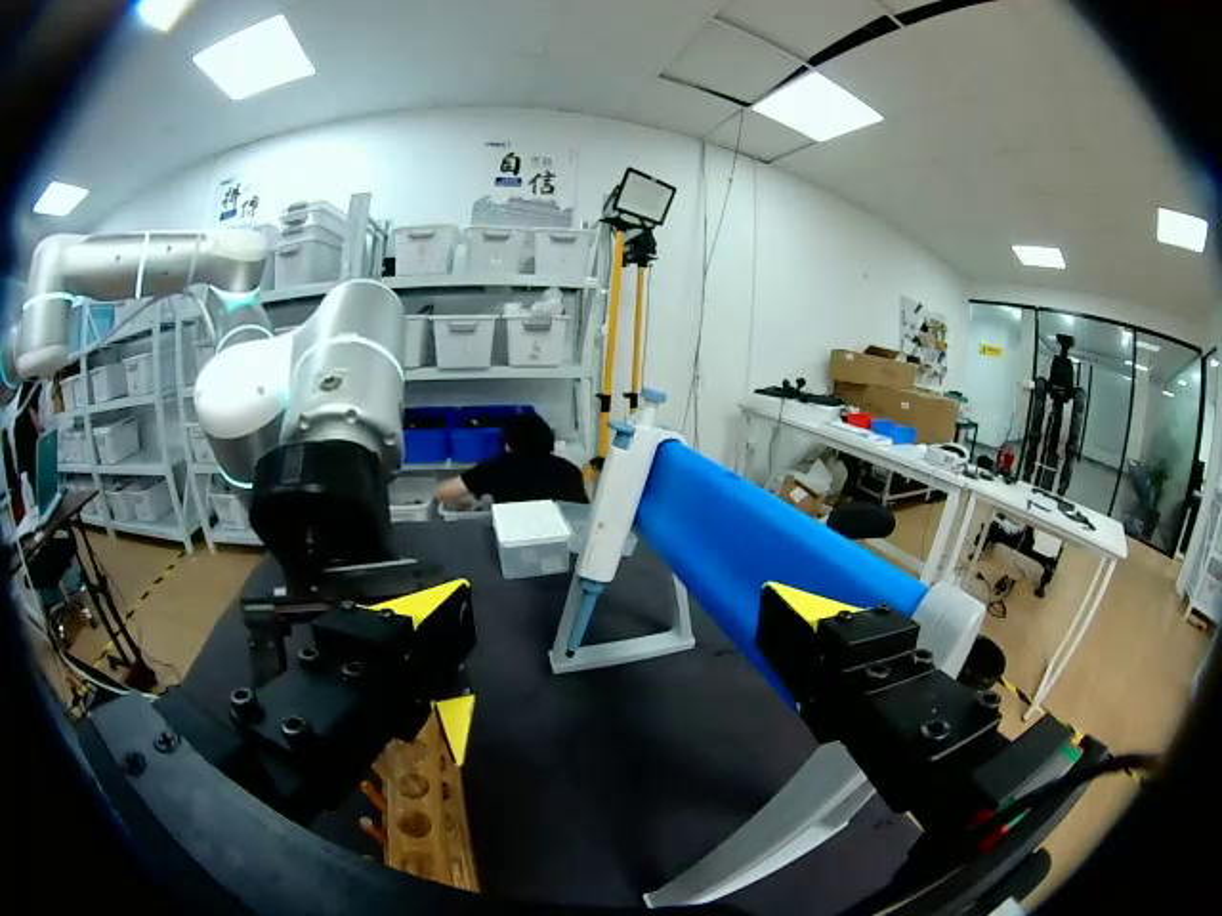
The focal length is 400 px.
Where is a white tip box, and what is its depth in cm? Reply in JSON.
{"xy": [531, 529], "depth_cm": 56.7}
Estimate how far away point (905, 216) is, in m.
2.635
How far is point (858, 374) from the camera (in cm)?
271.5
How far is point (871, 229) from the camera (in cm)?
287.9
